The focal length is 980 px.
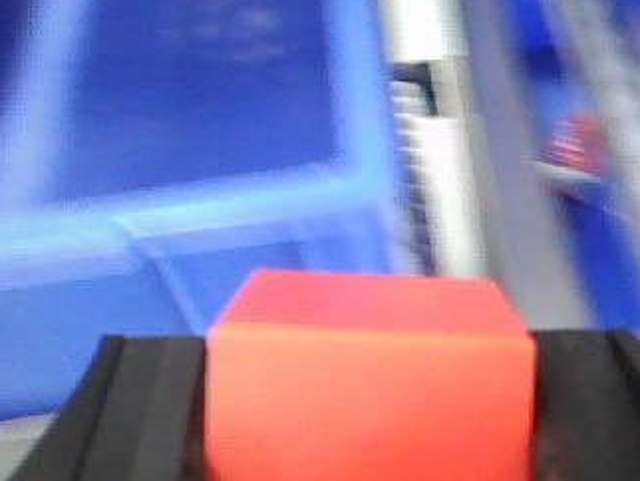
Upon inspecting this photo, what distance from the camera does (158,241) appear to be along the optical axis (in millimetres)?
437

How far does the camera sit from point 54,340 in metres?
0.501

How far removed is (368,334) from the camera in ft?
0.338

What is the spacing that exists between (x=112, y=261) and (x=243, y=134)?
25.6 centimetres

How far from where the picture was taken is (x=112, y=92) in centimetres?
74.1

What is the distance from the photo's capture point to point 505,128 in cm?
62.3

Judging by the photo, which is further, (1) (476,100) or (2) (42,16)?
(2) (42,16)

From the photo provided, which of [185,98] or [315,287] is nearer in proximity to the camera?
[315,287]

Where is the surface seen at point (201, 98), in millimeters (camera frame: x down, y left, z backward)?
(-104, 87, -715)

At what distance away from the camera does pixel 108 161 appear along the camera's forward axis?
0.695 m

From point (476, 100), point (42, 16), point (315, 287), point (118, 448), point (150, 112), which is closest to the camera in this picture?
point (118, 448)

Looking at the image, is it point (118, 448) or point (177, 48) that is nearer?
point (118, 448)

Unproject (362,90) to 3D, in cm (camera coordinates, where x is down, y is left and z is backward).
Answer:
(-7.0, -2.0, -45.2)

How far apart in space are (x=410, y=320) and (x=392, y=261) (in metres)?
0.352

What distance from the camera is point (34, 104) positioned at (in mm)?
748

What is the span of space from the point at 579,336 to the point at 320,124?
0.580 meters

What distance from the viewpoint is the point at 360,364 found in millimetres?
103

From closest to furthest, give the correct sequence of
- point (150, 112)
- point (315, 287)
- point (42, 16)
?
point (315, 287), point (150, 112), point (42, 16)

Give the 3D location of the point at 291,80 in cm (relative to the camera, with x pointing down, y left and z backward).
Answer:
(-11.7, 2.1, -71.1)

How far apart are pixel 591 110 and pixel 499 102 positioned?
0.067 meters

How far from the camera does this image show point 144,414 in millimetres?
101

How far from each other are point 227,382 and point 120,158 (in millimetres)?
606
